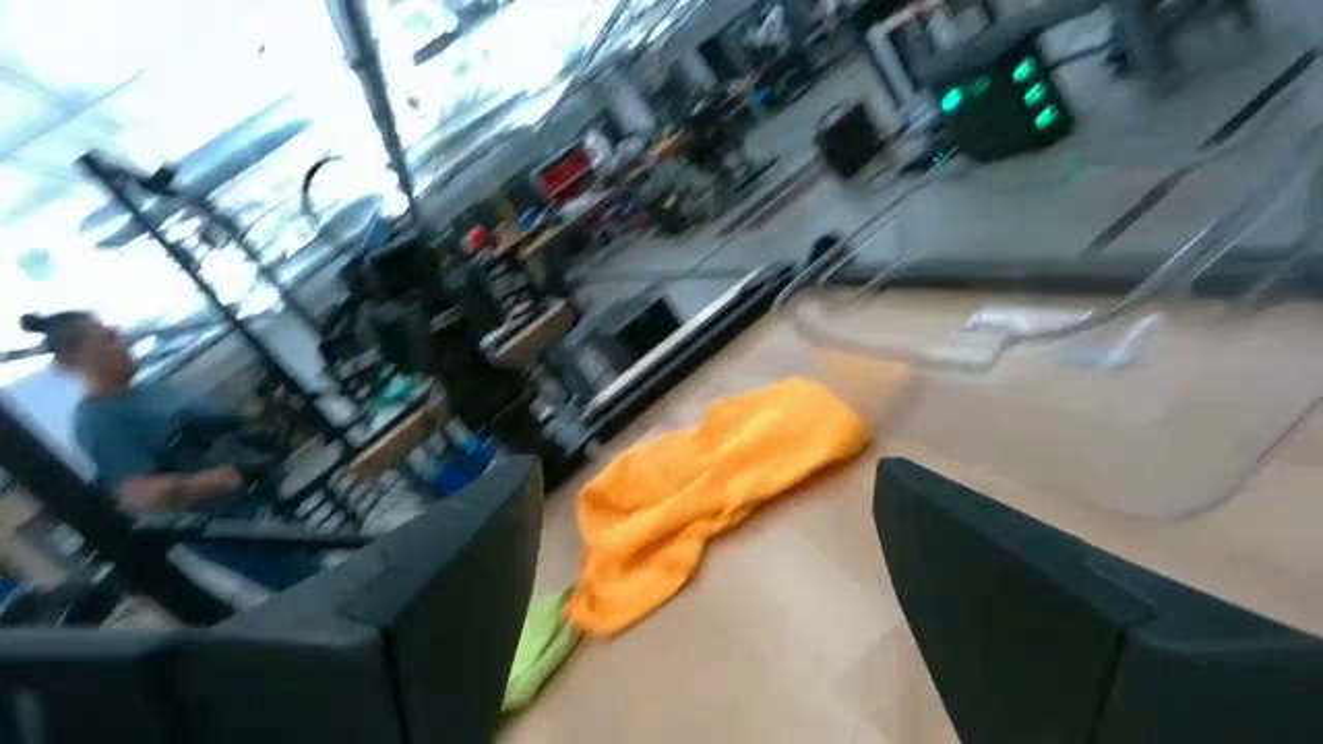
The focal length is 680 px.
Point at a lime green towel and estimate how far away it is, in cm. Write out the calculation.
Pixel: (548, 639)
Edge pixels: (533, 698), (562, 593)
Apparent size = sqrt((562 - 533)^2 + (698 - 593)^2) = 109 px
Actual size ≈ 7.7 cm
Distance = focal length * actual size / apparent size = 680 * 7.7 / 109 = 48.0 cm
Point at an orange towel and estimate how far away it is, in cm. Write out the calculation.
Pixel: (695, 476)
Edge pixels: (581, 575), (823, 389)
Apparent size = sqrt((823 - 581)^2 + (575 - 389)^2) = 305 px
Actual size ≈ 23.0 cm
Distance = focal length * actual size / apparent size = 680 * 23.0 / 305 = 51.3 cm
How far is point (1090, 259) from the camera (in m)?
0.45
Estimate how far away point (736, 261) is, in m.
4.23
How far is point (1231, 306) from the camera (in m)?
0.35
